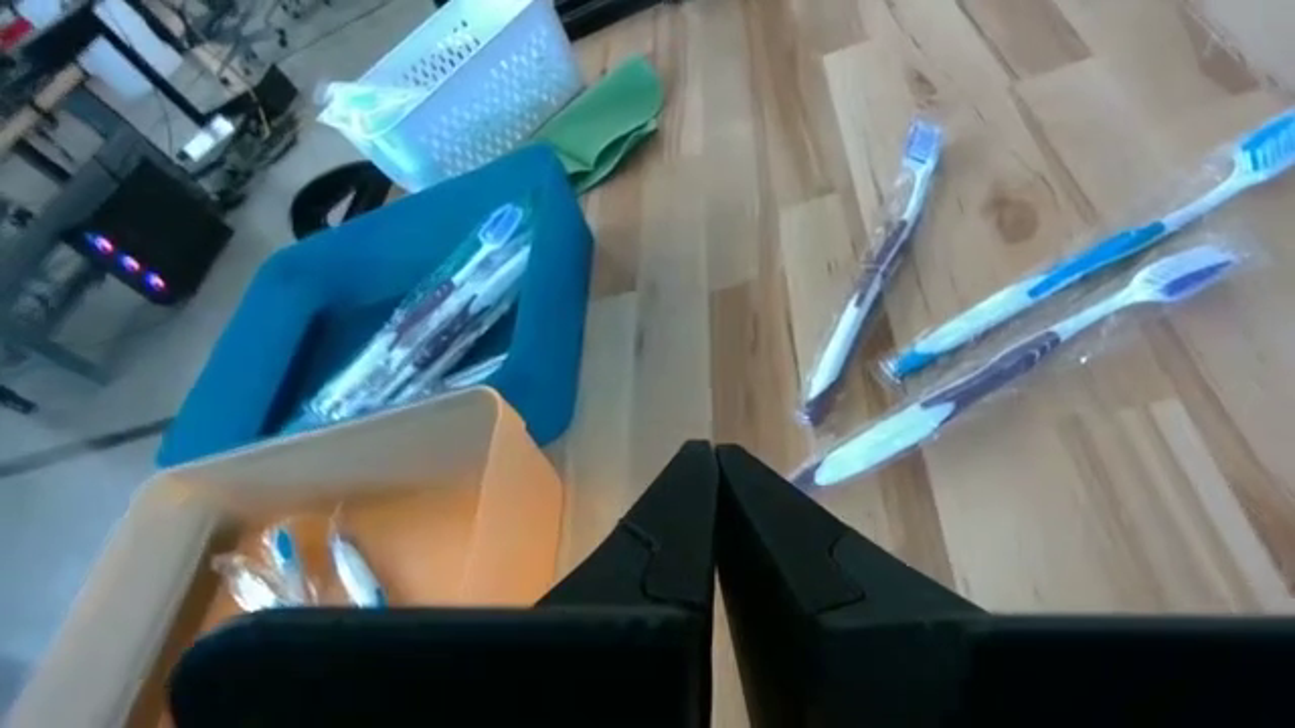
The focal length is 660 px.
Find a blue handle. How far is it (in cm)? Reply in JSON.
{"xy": [1130, 241], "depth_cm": 26.6}
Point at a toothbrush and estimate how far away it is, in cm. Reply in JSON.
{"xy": [1180, 274], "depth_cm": 24.4}
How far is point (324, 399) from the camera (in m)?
0.433
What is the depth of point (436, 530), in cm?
34.2
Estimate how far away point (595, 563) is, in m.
0.066
